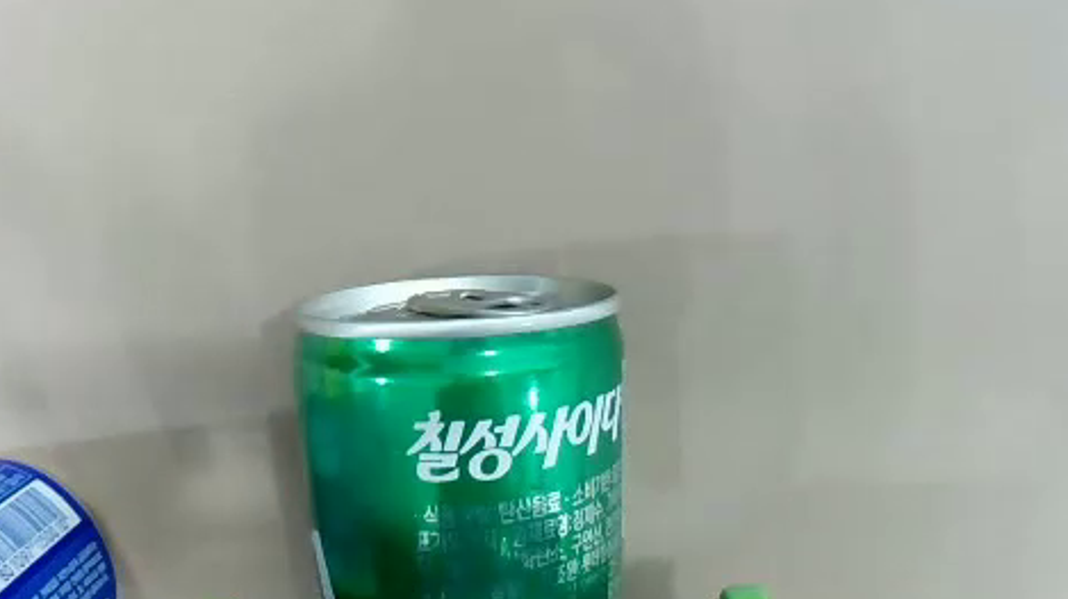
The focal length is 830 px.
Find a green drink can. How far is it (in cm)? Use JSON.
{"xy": [456, 397], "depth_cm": 10.8}
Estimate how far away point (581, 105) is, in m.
0.143
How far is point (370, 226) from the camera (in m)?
0.150
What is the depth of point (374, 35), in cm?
14.1
